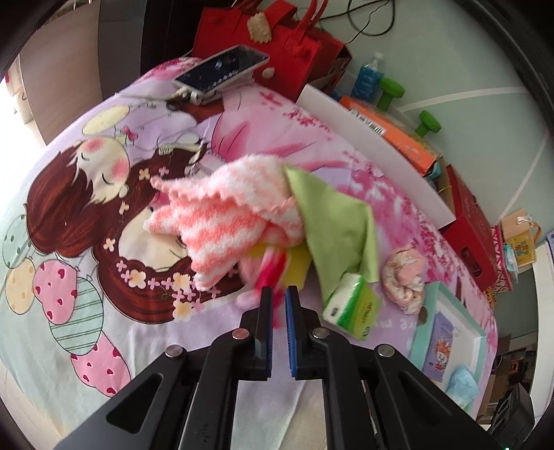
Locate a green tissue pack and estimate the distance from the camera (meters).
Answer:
[353, 310], 0.164 meters

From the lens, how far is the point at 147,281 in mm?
153

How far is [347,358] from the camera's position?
2.45 inches

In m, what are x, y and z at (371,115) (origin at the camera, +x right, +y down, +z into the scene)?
(0.195, -0.251, 0.349)

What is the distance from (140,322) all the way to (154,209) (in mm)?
102

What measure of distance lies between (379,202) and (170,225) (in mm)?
283

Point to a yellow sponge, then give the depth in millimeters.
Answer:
(298, 267), 173 millimeters

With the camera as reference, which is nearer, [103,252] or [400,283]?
[103,252]

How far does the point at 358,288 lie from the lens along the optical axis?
0.548 feet

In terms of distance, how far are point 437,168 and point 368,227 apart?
0.509 m

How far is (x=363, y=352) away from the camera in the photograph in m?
0.071

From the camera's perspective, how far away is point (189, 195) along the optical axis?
0.412 ft

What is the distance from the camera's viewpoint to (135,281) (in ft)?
0.489

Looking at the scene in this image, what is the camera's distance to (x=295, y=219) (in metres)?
0.135

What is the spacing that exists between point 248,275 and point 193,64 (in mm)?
382

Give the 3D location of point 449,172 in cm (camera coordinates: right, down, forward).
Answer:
(54.5, -20.7, 48.0)

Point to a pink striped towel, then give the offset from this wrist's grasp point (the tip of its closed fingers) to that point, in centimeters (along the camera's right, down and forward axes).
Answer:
(225, 222), offset (-3.5, -4.6, 1.5)

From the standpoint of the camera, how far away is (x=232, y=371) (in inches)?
2.37

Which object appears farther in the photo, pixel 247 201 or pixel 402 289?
pixel 402 289

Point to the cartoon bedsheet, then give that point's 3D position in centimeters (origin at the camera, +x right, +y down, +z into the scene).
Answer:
[104, 242], at (-15.7, 0.4, 14.8)

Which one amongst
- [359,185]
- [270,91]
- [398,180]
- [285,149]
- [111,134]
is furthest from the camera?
[398,180]

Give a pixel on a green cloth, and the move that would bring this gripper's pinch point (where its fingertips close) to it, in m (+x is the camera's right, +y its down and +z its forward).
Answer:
[332,222], offset (0.049, -0.049, 0.048)
